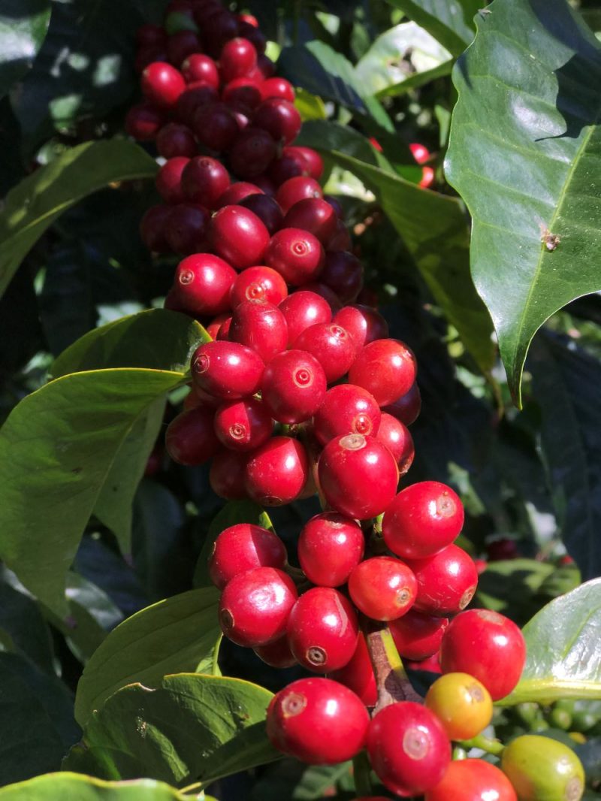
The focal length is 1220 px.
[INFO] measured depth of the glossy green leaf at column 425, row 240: 12 in
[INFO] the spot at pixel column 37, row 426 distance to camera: 9 in
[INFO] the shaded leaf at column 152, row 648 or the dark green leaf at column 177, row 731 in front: the dark green leaf
